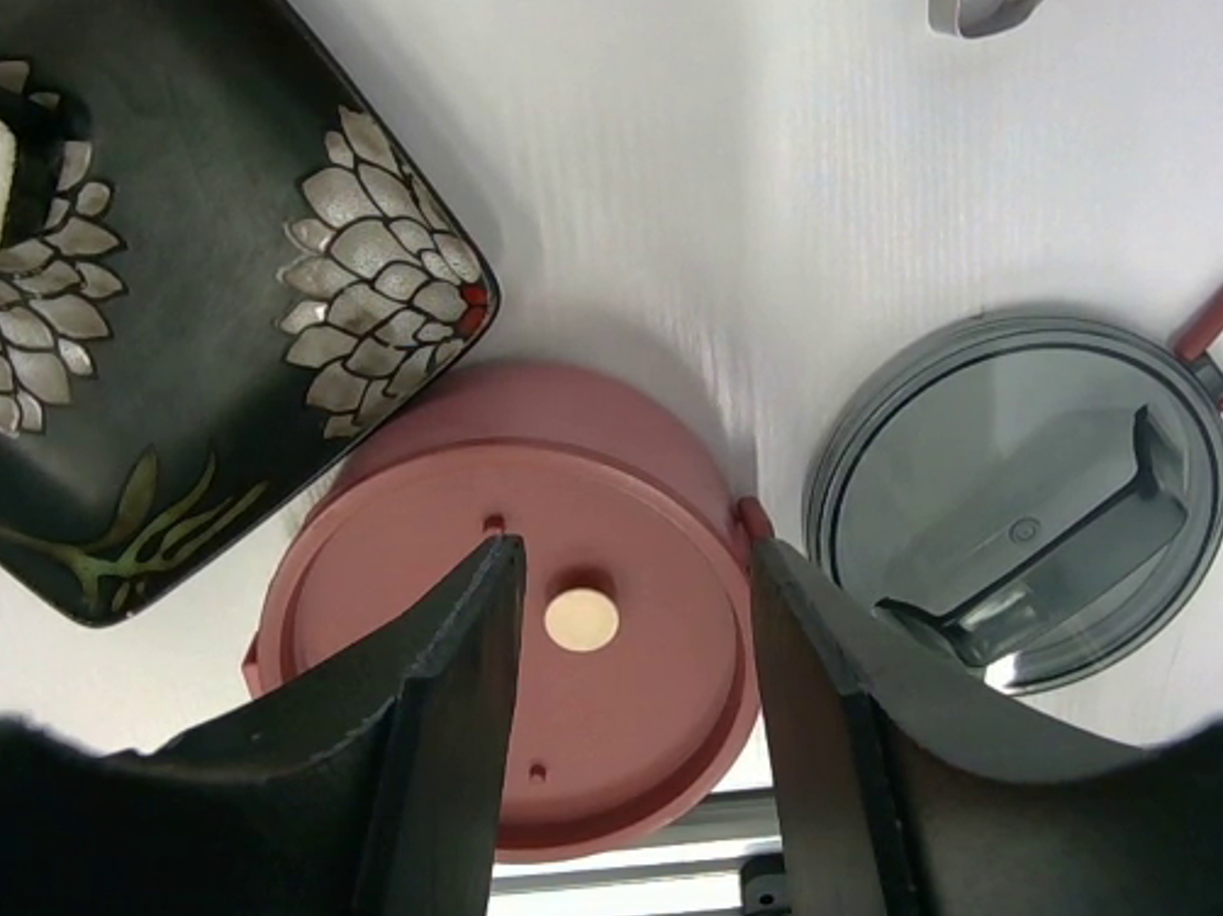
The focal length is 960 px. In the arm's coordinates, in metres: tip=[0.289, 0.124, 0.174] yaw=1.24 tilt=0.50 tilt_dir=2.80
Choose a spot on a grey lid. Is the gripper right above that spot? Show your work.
Grey lid: at (1022, 488)
Going straight down, the gripper lands at: (637, 309)
Error right in the picture: about 0.128 m
Error up in the picture: about -0.061 m
Picture right, in the arm's axes = (cos(yaw), sin(yaw)) = (cos(1.24), sin(1.24)) = (0.325, 0.946)
Picture up, in the arm's axes = (-sin(yaw), cos(yaw)) = (-0.946, 0.325)
Move = error right * picture right + error up * picture up = 0.128 * (0.325, 0.946) + (-0.061) * (-0.946, 0.325) = (0.099, 0.101) m
Goal = tip + move = (0.289, 0.124) + (0.099, 0.101) = (0.388, 0.225) m
Length of the move = sqrt(0.099^2 + 0.101^2) = 0.141 m
Lined up (within 0.02 m)? 0.141 >= 0.02, so no
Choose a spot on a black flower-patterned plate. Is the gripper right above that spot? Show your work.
Black flower-patterned plate: at (108, 391)
Going straight down, the gripper lands at: (637, 309)
Error right in the picture: about -0.169 m
Error up in the picture: about -0.022 m
Picture right, in the arm's axes = (cos(yaw), sin(yaw)) = (cos(1.24), sin(1.24)) = (0.325, 0.946)
Picture up, in the arm's axes = (-sin(yaw), cos(yaw)) = (-0.946, 0.325)
Move = error right * picture right + error up * picture up = -0.169 * (0.325, 0.946) + (-0.022) * (-0.946, 0.325) = (-0.034, -0.167) m
Goal = tip + move = (0.289, 0.124) + (-0.034, -0.167) = (0.255, -0.043) m
Length of the move = sqrt((-0.034)^2 + (-0.167)^2) = 0.170 m
Lined up (within 0.02 m)? 0.170 >= 0.02, so no
